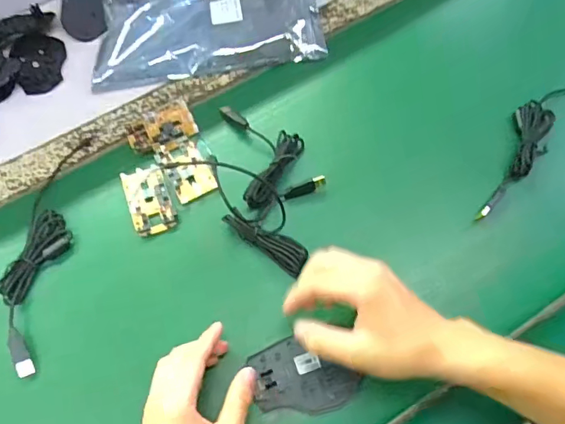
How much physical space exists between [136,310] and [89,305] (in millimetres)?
47

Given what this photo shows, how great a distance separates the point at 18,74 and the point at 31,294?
0.319 m

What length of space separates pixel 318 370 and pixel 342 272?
10.7 cm

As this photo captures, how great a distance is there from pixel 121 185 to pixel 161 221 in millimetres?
66

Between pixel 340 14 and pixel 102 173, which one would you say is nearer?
pixel 102 173

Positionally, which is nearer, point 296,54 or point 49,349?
point 49,349

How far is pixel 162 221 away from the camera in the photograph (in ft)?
1.666

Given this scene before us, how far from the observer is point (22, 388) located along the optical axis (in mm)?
434

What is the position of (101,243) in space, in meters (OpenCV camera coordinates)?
(-0.193, 0.033, 0.496)

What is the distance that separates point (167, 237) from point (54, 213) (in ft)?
0.424

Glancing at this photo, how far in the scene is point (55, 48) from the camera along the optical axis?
641 millimetres

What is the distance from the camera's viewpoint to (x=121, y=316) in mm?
475

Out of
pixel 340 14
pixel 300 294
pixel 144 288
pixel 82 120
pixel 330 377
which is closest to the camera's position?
pixel 300 294

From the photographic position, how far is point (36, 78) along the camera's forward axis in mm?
616

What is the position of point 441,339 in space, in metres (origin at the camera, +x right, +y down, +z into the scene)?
(0.123, 0.099, 0.374)

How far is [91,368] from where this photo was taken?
453 millimetres

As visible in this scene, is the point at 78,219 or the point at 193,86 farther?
the point at 193,86

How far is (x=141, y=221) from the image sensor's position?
0.507 m

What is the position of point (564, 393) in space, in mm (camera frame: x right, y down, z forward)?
(197, 127, 342)

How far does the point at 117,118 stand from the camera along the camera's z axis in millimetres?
574

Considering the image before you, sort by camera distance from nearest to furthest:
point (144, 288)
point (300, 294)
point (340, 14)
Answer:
point (300, 294)
point (144, 288)
point (340, 14)

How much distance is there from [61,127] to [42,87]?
7.6cm

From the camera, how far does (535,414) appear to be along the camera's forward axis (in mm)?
362
